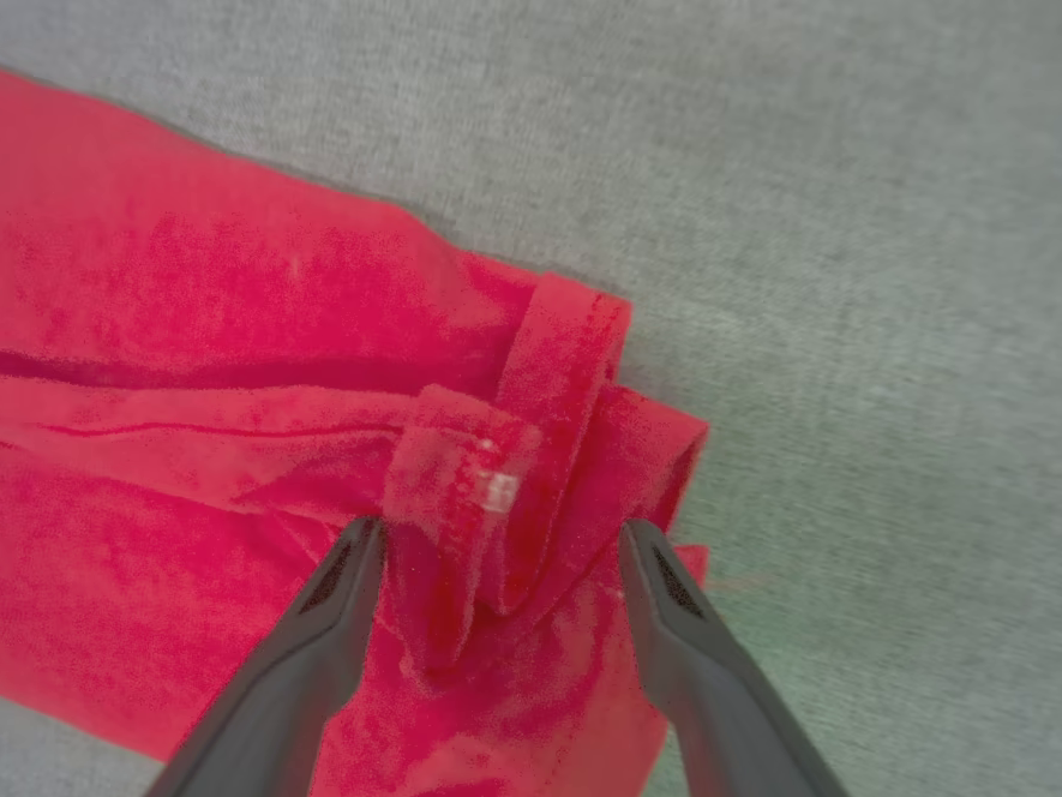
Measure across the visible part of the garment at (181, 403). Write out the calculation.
Physical size: about 13.1 cm
Endpoints: (55, 716), (276, 172)
Size in pixels = sqrt((276 - 55)^2 + (716 - 172)^2) = 587 px
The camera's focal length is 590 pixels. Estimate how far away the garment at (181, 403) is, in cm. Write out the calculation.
Distance from the camera = focal length * physical size / size in pixels = 590 * 13.1 / 587 = 13.2 cm
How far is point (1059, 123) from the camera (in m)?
0.120
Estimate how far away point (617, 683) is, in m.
0.113
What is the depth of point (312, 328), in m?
0.118
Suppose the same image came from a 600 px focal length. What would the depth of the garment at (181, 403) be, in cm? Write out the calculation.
Distance from the camera = focal length * physical size / size in pixels = 600 * 13.1 / 587 = 13.4 cm
